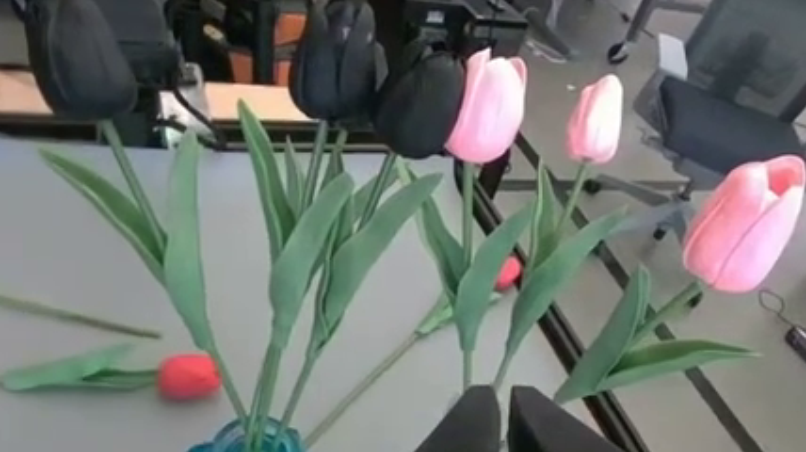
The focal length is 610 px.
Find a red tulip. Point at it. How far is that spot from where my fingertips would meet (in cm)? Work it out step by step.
Where the fingertips would meet: pixel (506, 404), depth: about 10.9 cm
Red tulip: pixel (187, 375), depth: about 44.9 cm
Forward = object depth - fingertip depth = 44.9 - 10.9 = 34.0 cm
Right of the fingertips: about -20.3 cm
Down from the fingertips: about 3.7 cm
Straight-line distance = sqrt(forward^2 + right^2 + down^2) = sqrt(34.0^2 + (-20.3)^2 + 3.7^2) = 39.8 cm
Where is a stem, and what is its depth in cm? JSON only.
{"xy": [16, 304], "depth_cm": 47.9}
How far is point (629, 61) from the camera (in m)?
3.64
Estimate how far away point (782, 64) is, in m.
2.02
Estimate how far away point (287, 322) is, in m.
0.29
